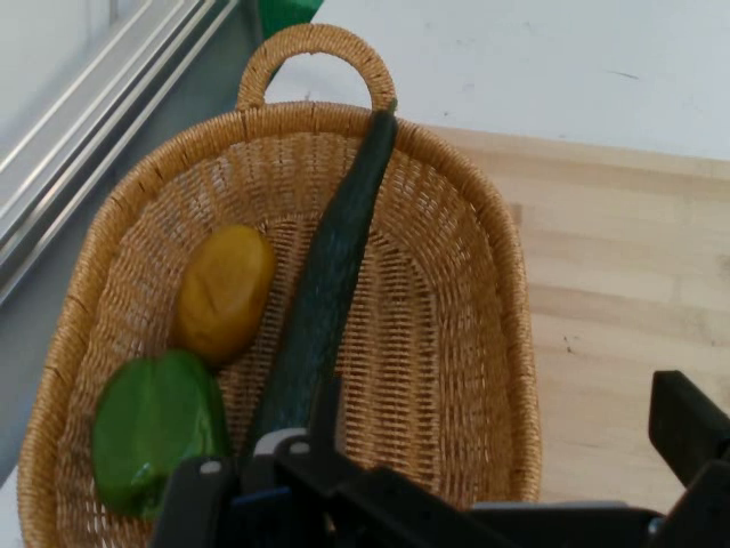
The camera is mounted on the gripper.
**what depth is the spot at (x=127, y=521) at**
0.373 m

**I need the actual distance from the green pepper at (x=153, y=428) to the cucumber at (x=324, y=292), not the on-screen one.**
0.120 m

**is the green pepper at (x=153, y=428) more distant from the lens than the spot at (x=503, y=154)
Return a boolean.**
false

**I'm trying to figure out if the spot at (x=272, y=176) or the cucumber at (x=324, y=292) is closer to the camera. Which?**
the cucumber at (x=324, y=292)

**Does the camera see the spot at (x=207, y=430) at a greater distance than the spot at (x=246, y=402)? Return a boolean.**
false

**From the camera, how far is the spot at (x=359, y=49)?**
0.447 m

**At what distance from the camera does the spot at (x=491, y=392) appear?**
0.403 m

